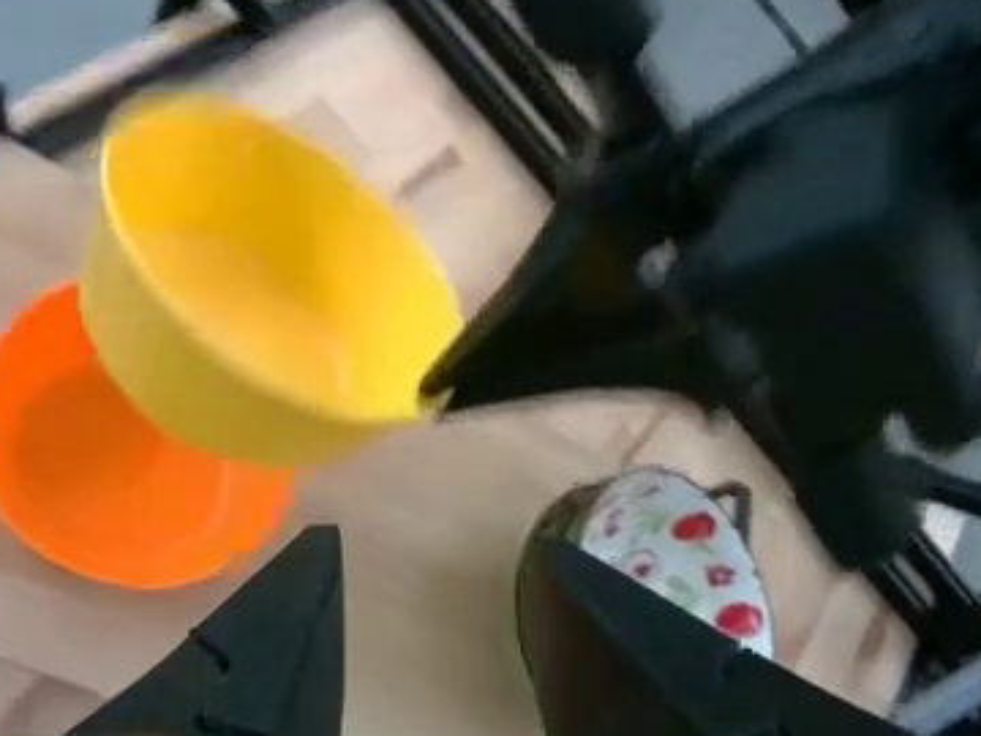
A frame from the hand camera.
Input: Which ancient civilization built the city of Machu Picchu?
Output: Machu Picchu was built by the Inca, in the 15th century.
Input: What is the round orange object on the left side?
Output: It is an orange bowl.
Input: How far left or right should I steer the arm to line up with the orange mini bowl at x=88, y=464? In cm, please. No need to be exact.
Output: 11 left
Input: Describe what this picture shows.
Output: A black robotic gripper is holding a yellow bowl over a wooden surface, with an orange bowl and an item with a red and white pattern nearby, and two dark gripper fingers at the bottom edge.
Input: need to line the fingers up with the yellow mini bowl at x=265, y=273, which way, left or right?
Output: left
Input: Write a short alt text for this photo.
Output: A black gripper holds a yellow bowl by its rim above a pale wooden surface, near an orange bowl.
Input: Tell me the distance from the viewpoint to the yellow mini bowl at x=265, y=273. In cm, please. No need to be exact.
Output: 30
